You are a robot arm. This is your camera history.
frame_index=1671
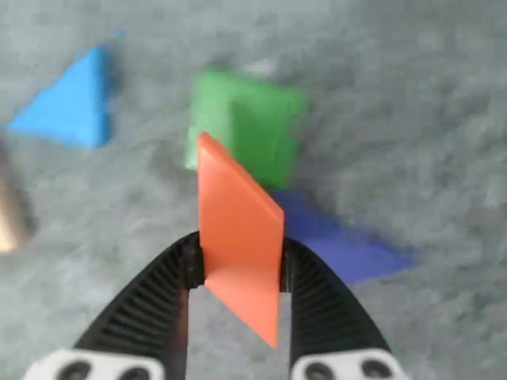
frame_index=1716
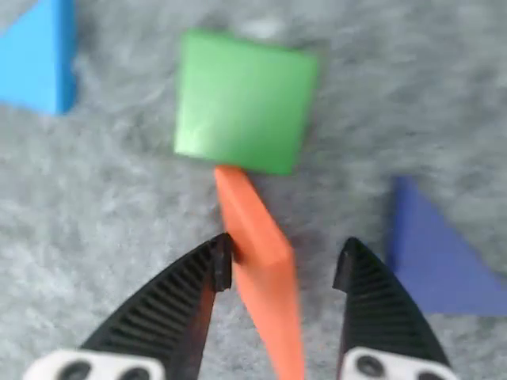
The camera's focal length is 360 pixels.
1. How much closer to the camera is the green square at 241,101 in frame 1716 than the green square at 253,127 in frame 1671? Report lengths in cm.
2.2 cm
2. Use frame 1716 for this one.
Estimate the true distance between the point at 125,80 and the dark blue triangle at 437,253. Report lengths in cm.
roughly 10.8 cm
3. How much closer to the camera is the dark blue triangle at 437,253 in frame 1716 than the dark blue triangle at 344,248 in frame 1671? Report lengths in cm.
2.7 cm
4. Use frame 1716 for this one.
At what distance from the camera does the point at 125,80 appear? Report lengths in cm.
roughly 10.5 cm
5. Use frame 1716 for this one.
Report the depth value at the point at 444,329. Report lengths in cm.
roughly 13.2 cm
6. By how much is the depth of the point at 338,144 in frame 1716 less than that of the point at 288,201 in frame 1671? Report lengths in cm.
2.6 cm
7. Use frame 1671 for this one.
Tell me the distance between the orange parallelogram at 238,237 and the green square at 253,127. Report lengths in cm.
roughly 3.7 cm
